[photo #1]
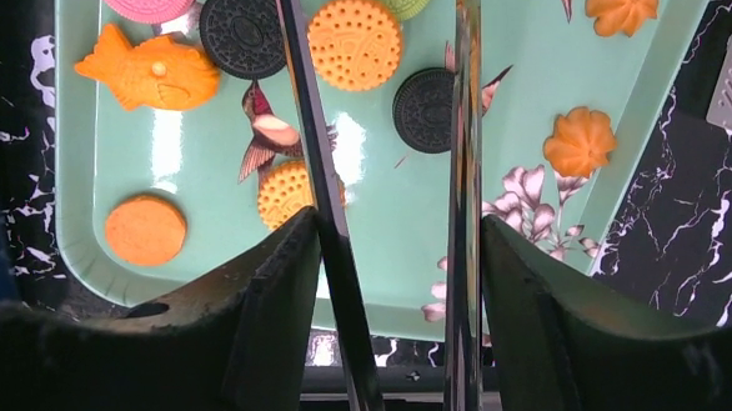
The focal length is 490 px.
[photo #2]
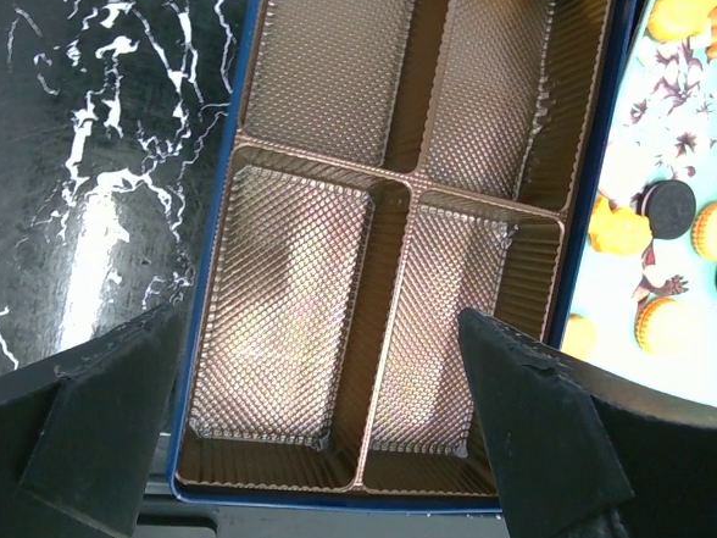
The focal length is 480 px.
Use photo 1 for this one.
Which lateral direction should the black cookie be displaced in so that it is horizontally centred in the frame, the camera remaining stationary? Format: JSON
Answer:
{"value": "right"}
